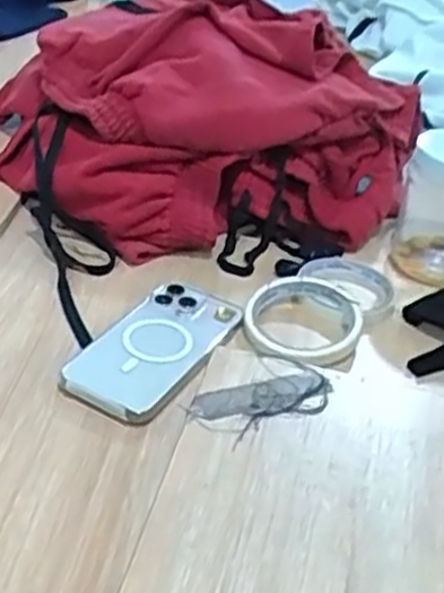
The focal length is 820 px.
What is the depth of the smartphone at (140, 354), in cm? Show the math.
Opposite edges: (201, 291), (94, 407)
Physical size parallel to the image plane ≈ 12.4 cm
Size in the image = √((201 - 94)² + (407 - 291)²) = 158 px
Depth = focal length · physical size / size in the image = 820 · 12.4 / 158 = 64.4 cm
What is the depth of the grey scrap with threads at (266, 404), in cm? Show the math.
Opposite edges: (191, 417), (330, 383)
Physical size parallel to the image plane ≈ 9.6 cm
Size in the image = √((330 - 191)² + (417 - 383)²) = 143 px
Depth = focal length · physical size / size in the image = 820 · 9.6 / 143 = 55.0 cm
